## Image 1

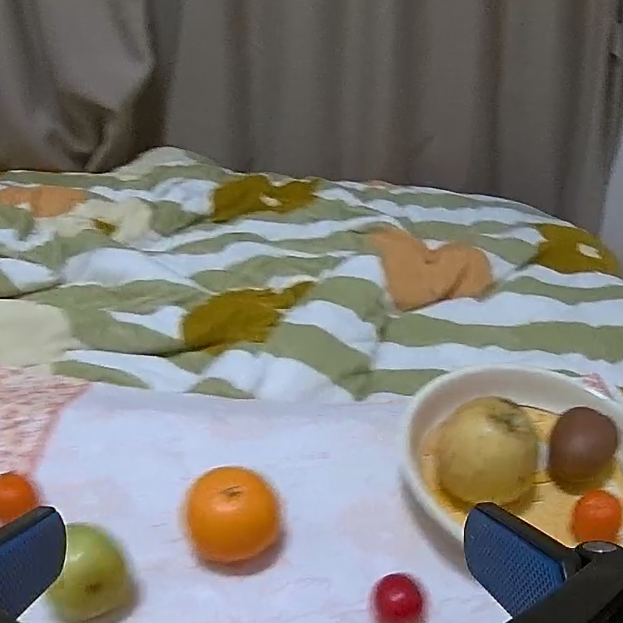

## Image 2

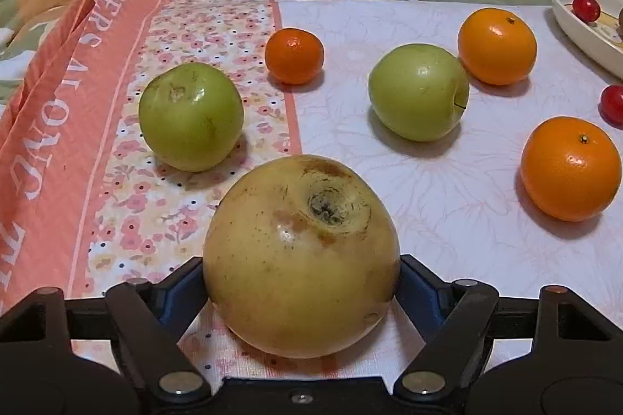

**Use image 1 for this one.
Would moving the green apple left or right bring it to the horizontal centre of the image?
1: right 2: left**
1

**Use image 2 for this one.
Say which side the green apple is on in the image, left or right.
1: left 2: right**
2

